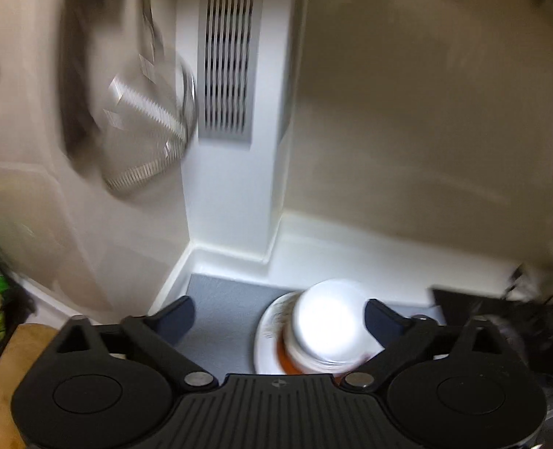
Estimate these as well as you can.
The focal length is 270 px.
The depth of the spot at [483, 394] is 4.1 centimeters.
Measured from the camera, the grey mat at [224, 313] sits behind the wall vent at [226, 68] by 13.6 centimeters.
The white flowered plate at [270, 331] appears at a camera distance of 41.0 centimeters.
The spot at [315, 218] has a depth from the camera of 60.6 centimeters.
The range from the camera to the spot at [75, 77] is 14.3 centimeters.
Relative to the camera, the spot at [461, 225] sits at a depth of 53.3 centimeters.
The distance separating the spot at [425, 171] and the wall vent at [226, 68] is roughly 40.9 centimeters.
